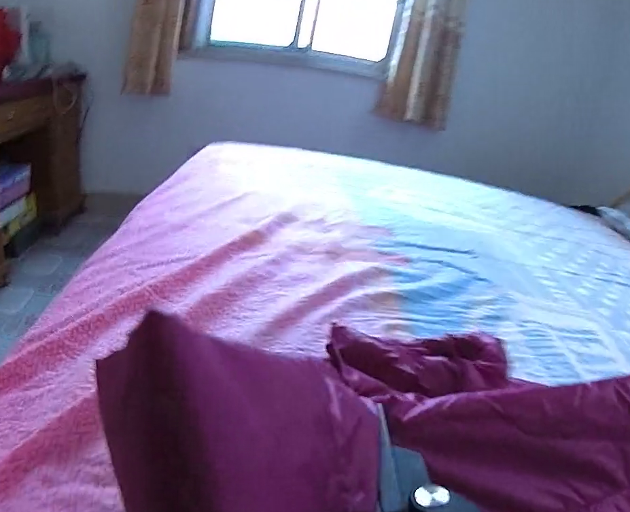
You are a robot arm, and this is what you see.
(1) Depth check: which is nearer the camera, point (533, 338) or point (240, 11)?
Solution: Point (533, 338).
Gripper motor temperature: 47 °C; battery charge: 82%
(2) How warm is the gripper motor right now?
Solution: The gripper motor is at 47 °C.
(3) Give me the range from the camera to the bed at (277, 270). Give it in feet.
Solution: 1.7 feet.
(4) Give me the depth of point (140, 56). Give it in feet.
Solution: 5.3 feet.
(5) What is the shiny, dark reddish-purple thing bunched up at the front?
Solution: a piece of fabric
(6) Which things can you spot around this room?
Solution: bed, window, curtains, wooden desk, purple fabric
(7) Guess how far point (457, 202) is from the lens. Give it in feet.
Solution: 3.4 feet.
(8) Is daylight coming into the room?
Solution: Yes, bright daylight is coming in.
